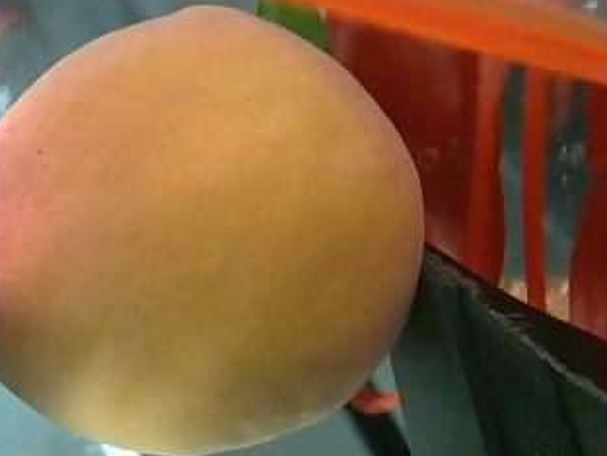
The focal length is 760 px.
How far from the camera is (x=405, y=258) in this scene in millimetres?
119

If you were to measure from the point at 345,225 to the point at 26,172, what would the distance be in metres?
0.045

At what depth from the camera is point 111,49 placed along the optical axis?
11.2cm

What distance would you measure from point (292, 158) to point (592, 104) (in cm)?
8.8

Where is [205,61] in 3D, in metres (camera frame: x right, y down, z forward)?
(-0.014, -0.024, 0.109)

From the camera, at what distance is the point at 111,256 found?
0.101m

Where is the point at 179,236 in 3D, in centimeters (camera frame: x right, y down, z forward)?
(-1.7, 0.1, 10.2)

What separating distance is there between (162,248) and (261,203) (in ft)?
0.048

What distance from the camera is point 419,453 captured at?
0.447ft

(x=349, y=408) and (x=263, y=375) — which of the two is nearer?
(x=263, y=375)

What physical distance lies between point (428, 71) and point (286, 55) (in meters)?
0.066

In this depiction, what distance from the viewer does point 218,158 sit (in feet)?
0.337

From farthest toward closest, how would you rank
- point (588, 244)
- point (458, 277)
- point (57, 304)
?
point (588, 244) → point (458, 277) → point (57, 304)

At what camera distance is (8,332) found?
105mm

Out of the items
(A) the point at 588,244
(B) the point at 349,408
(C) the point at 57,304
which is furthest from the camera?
(B) the point at 349,408

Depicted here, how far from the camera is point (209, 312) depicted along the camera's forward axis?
10.5 centimetres

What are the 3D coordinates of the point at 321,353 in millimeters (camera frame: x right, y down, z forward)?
(2, 18, 113)

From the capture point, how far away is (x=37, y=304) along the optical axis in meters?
0.103

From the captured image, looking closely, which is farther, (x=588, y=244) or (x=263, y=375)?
(x=588, y=244)

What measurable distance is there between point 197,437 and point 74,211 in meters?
0.039

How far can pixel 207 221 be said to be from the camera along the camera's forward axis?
0.337 ft

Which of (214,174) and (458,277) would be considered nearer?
(214,174)
